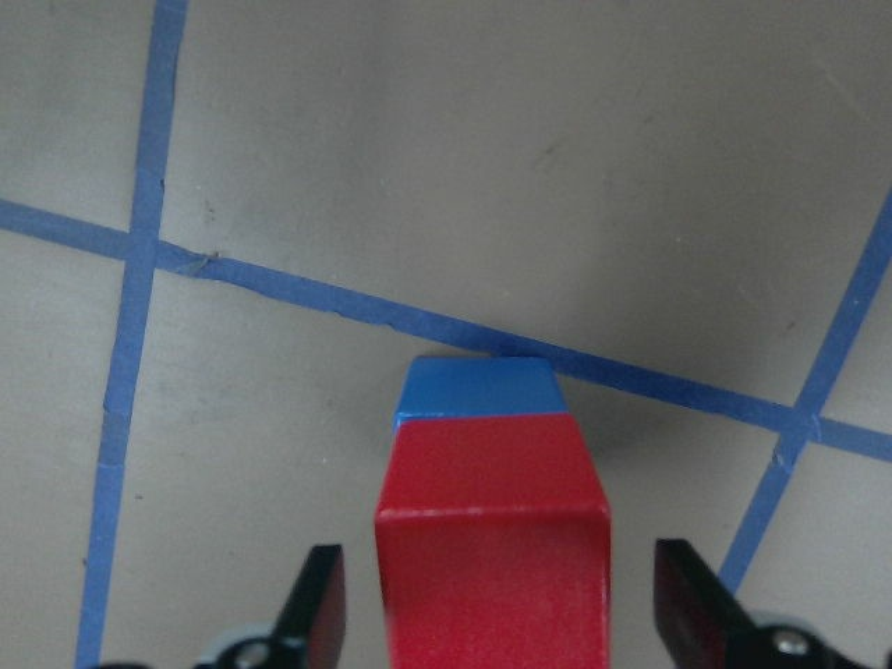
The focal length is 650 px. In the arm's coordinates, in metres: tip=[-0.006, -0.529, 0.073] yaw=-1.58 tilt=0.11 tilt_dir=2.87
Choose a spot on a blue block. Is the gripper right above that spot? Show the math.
Blue block: at (443, 386)
Where the gripper would land: (496, 567)
Offset right in the image ~ -0.013 m
Offset up in the image ~ 0.033 m
Image right, in the arm's axes = (cos(yaw), sin(yaw)) = (cos(-1.58), sin(-1.58)) = (-0.009, -1.000)
Image up, in the arm's axes = (-sin(yaw), cos(yaw)) = (1.000, -0.009)
Move = offset right * image right + offset up * image up = -0.013 * (-0.009, -1.000) + 0.033 * (1.000, -0.009) = (0.033, 0.013) m
Goal = tip + move = (-0.006, -0.529) + (0.033, 0.013) = (0.027, -0.516) m
Length of the move = sqrt(0.033**2 + 0.013**2) = 0.035 m
Lined up (within 0.02 m)? 0.035 >= 0.02, so no
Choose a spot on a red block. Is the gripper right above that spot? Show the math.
Red block: at (494, 514)
Where the gripper would land: (496, 567)
Offset right in the image ~ -0.001 m
Offset up in the image ~ 0.025 m
Image right, in the arm's axes = (cos(yaw), sin(yaw)) = (cos(-1.58), sin(-1.58)) = (-0.009, -1.000)
Image up, in the arm's axes = (-sin(yaw), cos(yaw)) = (1.000, -0.009)
Move = offset right * image right + offset up * image up = -0.001 * (-0.009, -1.000) + 0.025 * (1.000, -0.009) = (0.025, 0.001) m
Goal = tip + move = (-0.006, -0.529) + (0.025, 0.001) = (0.019, -0.528) m
Length of the move = sqrt(0.025**2 + 0.001**2) = 0.025 m
Lined up (within 0.02 m)? 0.025 >= 0.02, so no
